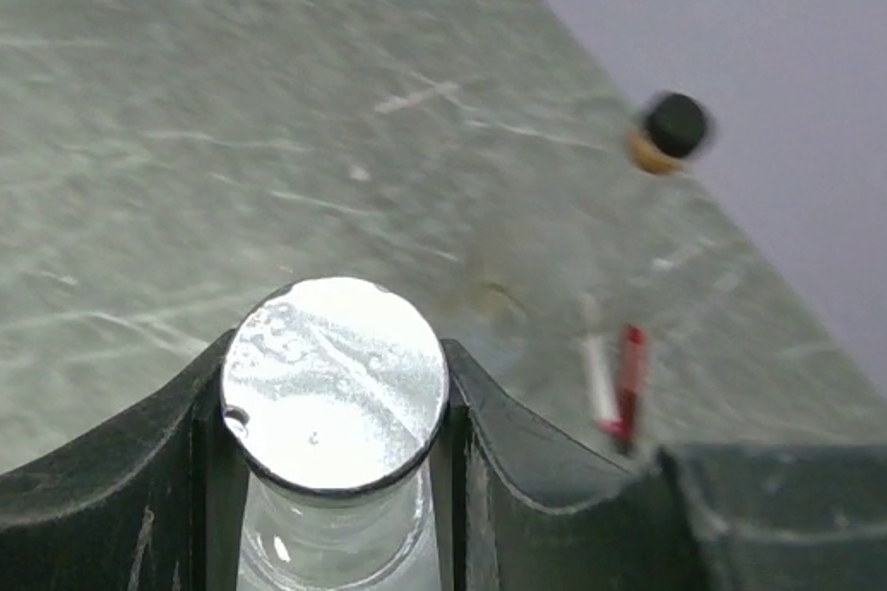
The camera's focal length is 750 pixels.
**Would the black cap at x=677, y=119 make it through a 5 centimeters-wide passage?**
yep

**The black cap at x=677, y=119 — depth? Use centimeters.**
about 30.8 centimeters

